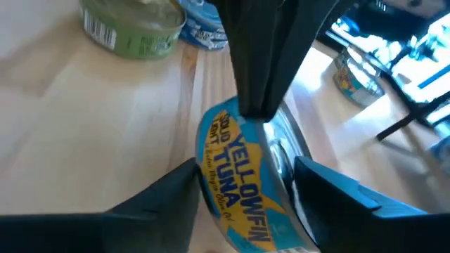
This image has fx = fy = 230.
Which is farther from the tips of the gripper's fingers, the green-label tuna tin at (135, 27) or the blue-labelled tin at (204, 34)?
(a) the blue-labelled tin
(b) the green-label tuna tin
(a)
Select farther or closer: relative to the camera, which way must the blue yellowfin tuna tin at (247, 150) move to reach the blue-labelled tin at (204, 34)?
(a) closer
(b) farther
(b)
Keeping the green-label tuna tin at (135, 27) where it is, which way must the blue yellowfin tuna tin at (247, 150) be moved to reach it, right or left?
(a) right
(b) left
(b)
